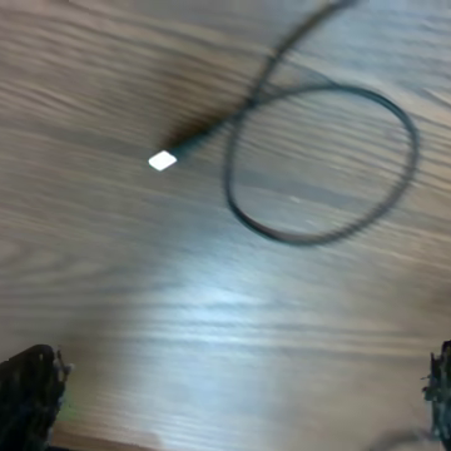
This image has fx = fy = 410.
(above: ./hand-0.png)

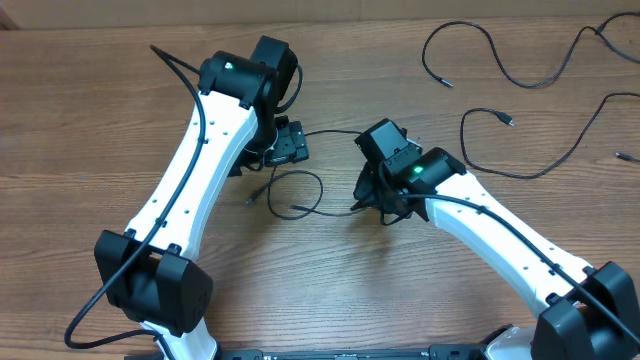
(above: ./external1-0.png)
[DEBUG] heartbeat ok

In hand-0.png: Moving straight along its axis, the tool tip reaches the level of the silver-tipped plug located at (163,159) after 0.176 m.
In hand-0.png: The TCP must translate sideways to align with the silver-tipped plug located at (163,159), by 0.054 m left.
